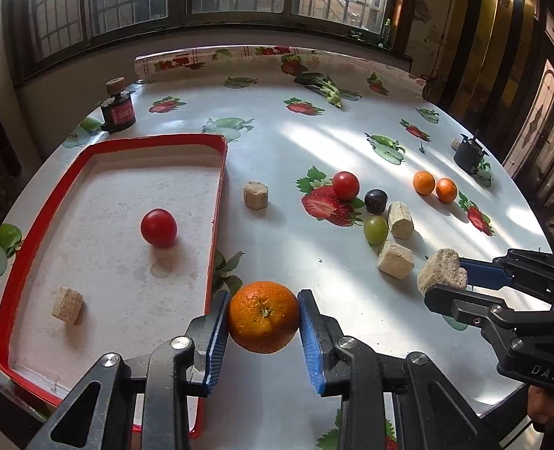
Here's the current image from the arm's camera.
the depth at the tablecloth located at [276, 140]? Roughly is fine. Tell me briefly.
33 cm.
how far away is the dark plum located at [375, 201] from the camera in this shot
Roughly is fine. Tell me briefly.
The dark plum located at [375, 201] sits about 25 cm away.
Find the distance between the tan block located at [68, 309] and the camera. Roughly is fine. Tell me briefly.
Close to 13 cm.
The green grape located at [375, 230] or the red tomato located at [347, 186], farther from camera? Tell me briefly.
The red tomato is further away.
What's the camera's distance to the dark jar located at [118, 105]? Roughly is fine. Tell me briefly.
Estimated at 30 cm.
Looking at this photo, what's the depth of the point at [126, 118]? Roughly is fine. Tell me briefly.
The point at [126, 118] sits about 33 cm away.
Tell me if the point at [219, 102] is beyond 90 cm from the camera.
no
From where this photo was taken, how far away is the point at [74, 100]? Roughly is fine. Tell me briefly.
Approximately 106 cm.
